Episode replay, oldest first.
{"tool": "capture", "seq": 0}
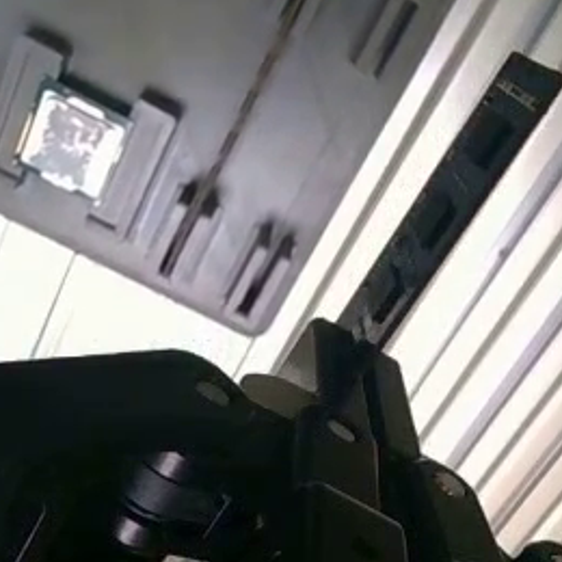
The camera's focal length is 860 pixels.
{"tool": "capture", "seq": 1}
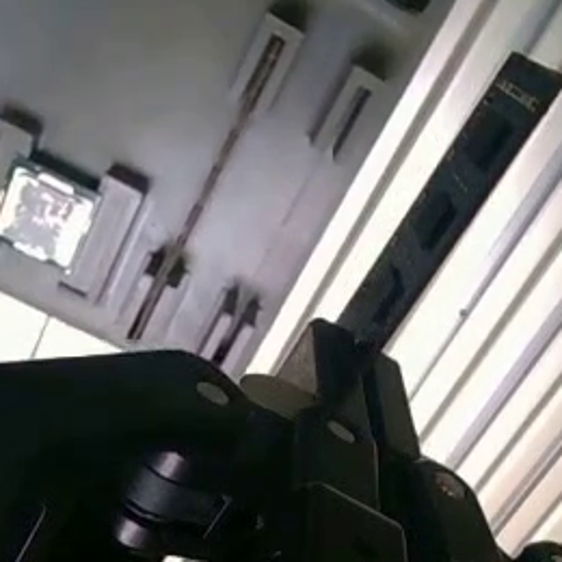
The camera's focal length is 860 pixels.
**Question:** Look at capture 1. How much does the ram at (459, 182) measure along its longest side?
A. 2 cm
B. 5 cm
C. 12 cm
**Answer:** B. 5 cm

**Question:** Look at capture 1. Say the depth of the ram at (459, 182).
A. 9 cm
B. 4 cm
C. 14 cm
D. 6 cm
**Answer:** C. 14 cm

